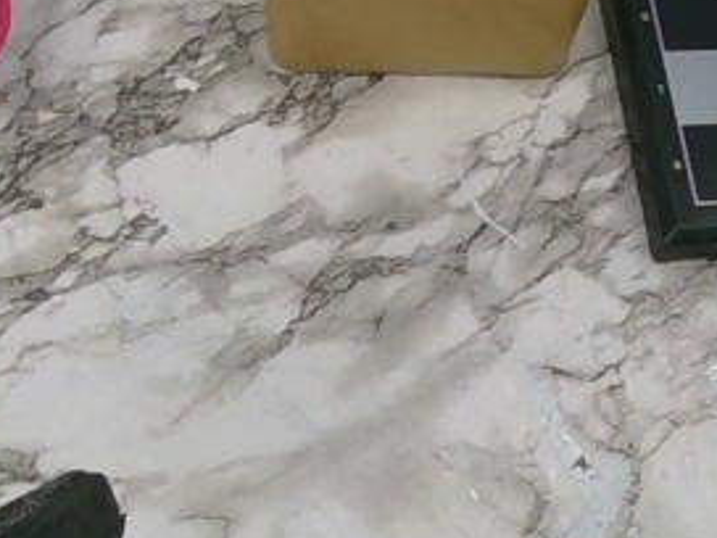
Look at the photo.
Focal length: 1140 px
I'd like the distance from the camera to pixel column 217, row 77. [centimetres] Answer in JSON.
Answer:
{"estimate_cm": 42.8}
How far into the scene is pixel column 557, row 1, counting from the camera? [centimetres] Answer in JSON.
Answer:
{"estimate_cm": 39.5}
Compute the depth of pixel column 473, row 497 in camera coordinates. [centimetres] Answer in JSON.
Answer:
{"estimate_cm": 37.2}
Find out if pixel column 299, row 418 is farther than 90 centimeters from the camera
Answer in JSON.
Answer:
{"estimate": false}
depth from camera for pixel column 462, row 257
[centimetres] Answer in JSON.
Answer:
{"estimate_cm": 40.6}
